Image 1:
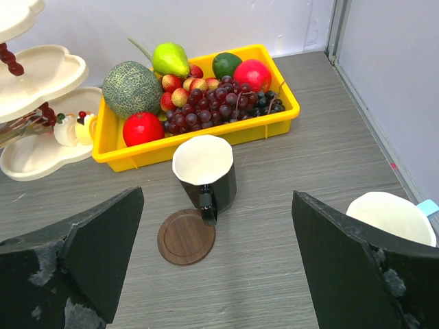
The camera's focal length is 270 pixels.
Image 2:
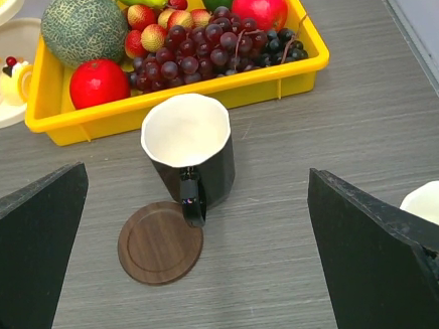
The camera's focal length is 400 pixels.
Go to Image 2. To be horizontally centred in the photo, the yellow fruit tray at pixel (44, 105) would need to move right.
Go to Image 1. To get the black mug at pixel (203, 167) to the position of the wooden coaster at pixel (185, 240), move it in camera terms 1 in to the left, 4 in down and 2 in forward.
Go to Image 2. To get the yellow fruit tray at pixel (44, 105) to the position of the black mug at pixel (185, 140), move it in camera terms 7 in to the right, 2 in down and 5 in back.
